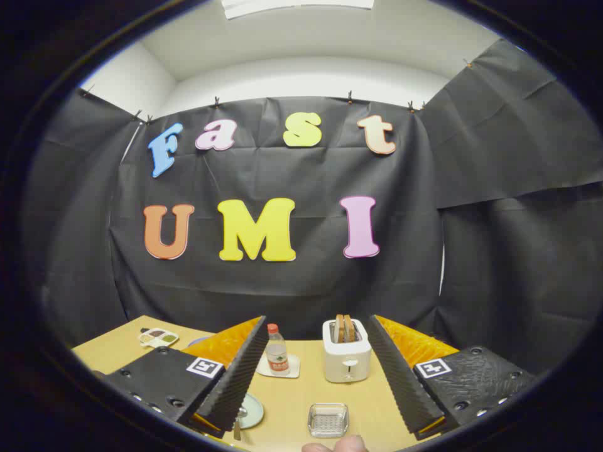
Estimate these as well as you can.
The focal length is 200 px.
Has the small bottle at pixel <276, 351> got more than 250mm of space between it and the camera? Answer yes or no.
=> yes
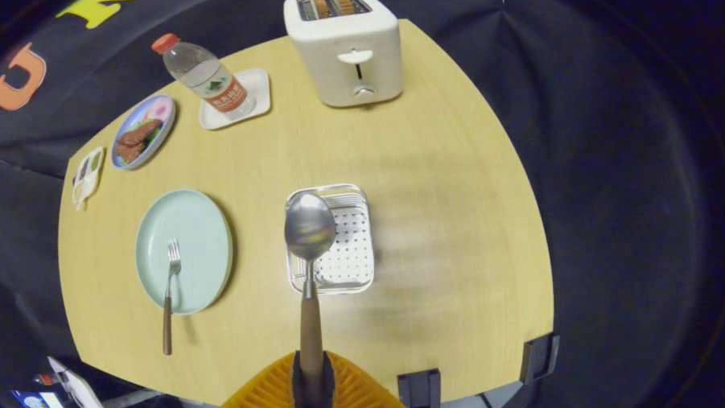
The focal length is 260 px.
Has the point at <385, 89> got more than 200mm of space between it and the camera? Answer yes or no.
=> yes
